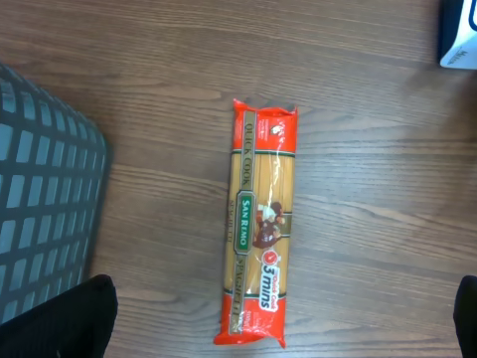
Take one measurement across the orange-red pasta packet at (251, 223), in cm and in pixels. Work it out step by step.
Physical size ≈ 8.1 cm
Opposite edges: (227, 222), (290, 226)
Apparent size = sqrt((290 - 227)^2 + (226 - 222)^2) = 63 px
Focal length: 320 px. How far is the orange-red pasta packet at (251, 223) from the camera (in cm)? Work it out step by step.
Distance = focal length * physical size / apparent size = 320 * 8.1 / 63 = 41.1 cm
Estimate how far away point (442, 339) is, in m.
0.440
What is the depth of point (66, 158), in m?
0.318
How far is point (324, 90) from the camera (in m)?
0.453
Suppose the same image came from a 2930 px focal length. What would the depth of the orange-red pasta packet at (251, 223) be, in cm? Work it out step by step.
Distance = focal length * physical size / apparent size = 2930 * 8.1 / 63 = 376.7 cm
